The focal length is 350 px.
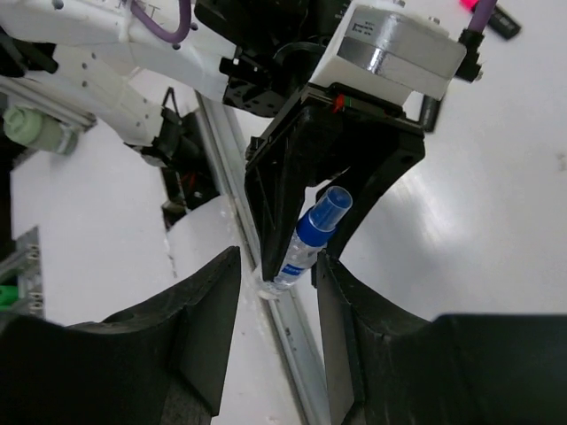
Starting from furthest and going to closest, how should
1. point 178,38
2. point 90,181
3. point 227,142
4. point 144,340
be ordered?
point 90,181, point 227,142, point 178,38, point 144,340

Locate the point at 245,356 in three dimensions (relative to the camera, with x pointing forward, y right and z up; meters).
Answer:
(0.528, -0.069, -0.223)

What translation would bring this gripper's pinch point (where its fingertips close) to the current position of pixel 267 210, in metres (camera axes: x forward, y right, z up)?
(0.089, -0.010, 0.019)

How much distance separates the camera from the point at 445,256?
1.484 feet

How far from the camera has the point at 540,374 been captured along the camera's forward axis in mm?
31

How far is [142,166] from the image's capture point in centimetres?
72.8

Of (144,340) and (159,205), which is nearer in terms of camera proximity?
(144,340)

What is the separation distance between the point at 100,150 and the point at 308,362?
26.06 inches

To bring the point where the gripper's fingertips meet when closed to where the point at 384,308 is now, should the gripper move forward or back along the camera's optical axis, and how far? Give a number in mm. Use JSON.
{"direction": "back", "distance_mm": 66}

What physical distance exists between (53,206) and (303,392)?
0.726 metres

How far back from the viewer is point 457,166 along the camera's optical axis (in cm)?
47.3

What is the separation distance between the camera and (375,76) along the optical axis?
0.596 feet

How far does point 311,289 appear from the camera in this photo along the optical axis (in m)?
0.515

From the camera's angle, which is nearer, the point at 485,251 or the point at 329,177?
the point at 329,177

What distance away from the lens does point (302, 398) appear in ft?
1.589

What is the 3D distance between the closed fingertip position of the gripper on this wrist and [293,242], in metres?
0.078

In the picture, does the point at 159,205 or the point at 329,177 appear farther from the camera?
the point at 159,205

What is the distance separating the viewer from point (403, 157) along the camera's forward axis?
0.674 ft

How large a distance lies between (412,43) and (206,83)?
0.671 ft

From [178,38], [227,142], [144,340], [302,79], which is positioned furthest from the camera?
[227,142]

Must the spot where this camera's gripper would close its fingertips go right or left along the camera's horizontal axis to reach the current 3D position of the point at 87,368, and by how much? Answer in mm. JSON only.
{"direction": "left", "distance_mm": 21}

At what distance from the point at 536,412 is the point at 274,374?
0.526 metres

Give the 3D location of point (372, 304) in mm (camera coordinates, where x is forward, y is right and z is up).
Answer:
(87, 20, -23)

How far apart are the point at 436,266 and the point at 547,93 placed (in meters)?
0.269

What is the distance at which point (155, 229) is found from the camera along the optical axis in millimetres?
672

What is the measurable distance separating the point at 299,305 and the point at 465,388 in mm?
503

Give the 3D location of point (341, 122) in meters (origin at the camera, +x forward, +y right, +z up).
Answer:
(0.184, 0.027, 0.046)
